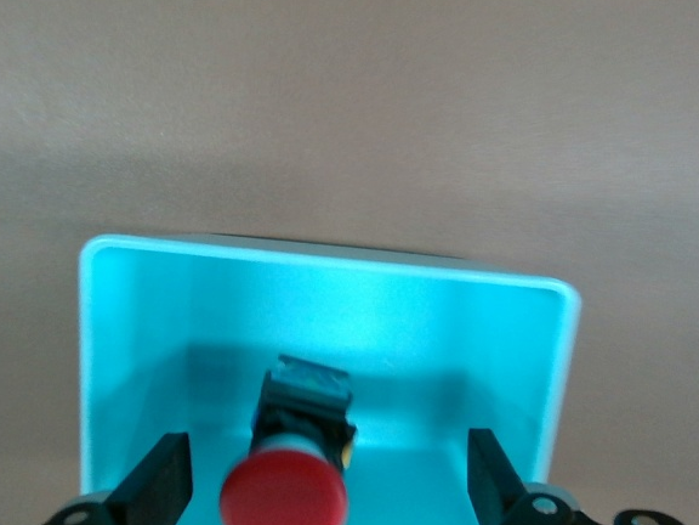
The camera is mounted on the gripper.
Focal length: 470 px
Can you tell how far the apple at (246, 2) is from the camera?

not in view

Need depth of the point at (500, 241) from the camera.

0.207 m

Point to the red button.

(283, 500)

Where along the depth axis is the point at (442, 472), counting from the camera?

0.219 m

